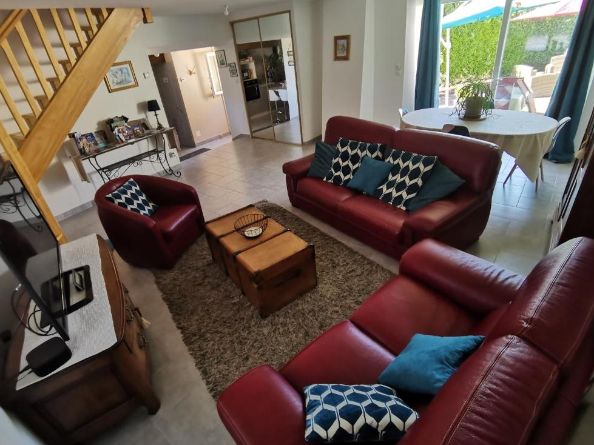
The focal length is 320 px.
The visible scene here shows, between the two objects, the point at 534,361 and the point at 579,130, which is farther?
the point at 579,130

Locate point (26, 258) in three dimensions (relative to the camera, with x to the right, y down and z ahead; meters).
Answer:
(-1.23, 0.16, 1.45)

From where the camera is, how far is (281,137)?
636 cm

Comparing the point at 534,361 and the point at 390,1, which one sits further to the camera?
the point at 390,1

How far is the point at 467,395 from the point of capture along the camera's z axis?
2.58 ft

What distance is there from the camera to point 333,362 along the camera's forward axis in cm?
146

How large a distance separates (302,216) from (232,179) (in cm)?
172

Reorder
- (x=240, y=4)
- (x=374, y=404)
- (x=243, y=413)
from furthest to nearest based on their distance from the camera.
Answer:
(x=240, y=4) → (x=243, y=413) → (x=374, y=404)

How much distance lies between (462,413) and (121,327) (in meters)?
1.50

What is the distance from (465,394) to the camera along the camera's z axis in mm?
795

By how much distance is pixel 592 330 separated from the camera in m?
0.94

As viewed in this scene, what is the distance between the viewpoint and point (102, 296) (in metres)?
1.74

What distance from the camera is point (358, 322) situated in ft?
5.51

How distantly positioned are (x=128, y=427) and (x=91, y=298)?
75cm

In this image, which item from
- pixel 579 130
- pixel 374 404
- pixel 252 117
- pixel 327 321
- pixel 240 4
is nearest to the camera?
pixel 374 404

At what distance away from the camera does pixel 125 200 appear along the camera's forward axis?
286 centimetres

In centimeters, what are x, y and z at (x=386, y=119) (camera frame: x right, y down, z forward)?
(154, -176, 537)

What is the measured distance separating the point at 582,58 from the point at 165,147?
5848 mm

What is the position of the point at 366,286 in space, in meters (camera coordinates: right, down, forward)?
(0.54, 0.50, 2.45)

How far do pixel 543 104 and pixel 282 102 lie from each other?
4316 millimetres

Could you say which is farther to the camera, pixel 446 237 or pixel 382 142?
pixel 382 142

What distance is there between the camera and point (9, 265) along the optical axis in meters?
1.19

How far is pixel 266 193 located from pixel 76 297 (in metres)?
2.71
